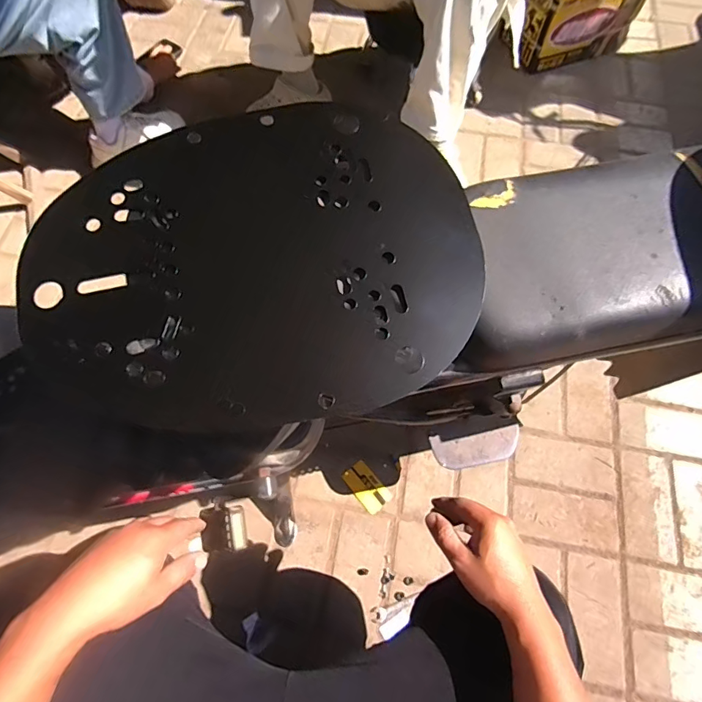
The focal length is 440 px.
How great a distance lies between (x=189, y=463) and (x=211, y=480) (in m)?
0.04

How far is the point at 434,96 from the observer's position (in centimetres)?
82.0

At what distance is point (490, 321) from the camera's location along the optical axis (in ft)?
1.07

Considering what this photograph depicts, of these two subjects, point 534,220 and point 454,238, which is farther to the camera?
point 534,220

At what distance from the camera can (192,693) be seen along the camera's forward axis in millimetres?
408

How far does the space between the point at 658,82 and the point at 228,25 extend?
123.7 centimetres

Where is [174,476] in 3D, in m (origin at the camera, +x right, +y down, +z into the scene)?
(-0.215, 0.152, 0.534)

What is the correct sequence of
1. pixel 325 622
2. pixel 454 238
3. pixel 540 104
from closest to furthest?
1. pixel 454 238
2. pixel 325 622
3. pixel 540 104

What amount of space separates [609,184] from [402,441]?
58.5 centimetres

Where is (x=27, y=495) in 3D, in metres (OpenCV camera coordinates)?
(-0.346, 0.154, 0.470)

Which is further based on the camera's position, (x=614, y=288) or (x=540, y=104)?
(x=540, y=104)

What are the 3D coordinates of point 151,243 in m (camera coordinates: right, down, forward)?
(-0.118, -0.064, 0.261)

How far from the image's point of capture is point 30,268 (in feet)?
0.83

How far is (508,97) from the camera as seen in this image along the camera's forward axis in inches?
46.83

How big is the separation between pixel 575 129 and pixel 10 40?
126.4cm

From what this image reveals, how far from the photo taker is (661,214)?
0.34 meters

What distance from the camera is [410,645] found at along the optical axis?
1.423 ft

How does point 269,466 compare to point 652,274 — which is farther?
point 269,466

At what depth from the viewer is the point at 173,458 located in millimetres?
522

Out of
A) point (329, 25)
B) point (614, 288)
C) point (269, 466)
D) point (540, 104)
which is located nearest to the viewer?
point (614, 288)

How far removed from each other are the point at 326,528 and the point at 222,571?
187mm

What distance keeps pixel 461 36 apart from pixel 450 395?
626 millimetres

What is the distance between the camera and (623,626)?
2.337ft
